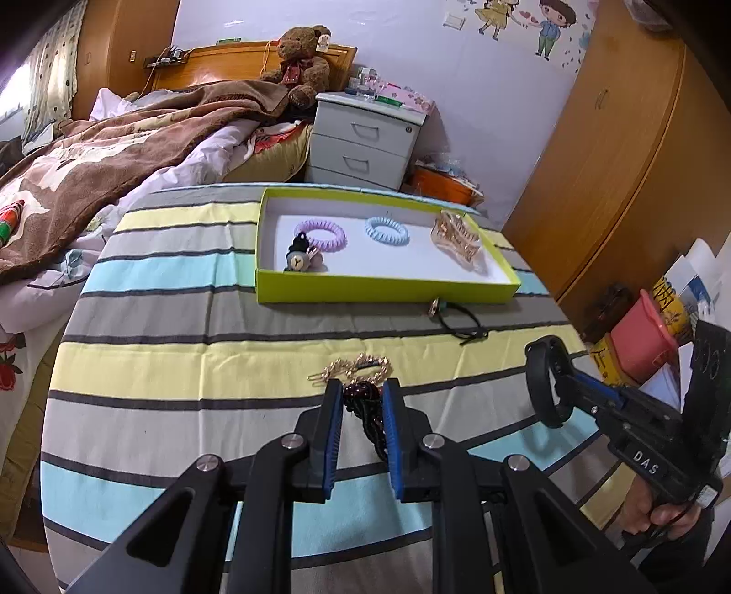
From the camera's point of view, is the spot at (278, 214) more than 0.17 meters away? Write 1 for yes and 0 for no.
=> 1
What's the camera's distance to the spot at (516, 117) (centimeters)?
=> 98.4 centimeters.
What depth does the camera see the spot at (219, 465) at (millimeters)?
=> 65 millimeters.
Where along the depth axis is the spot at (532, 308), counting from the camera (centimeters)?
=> 31.7 centimeters.
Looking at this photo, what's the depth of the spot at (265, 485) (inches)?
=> 2.3 inches.
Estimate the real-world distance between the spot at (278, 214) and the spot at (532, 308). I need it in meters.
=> 0.339 meters.
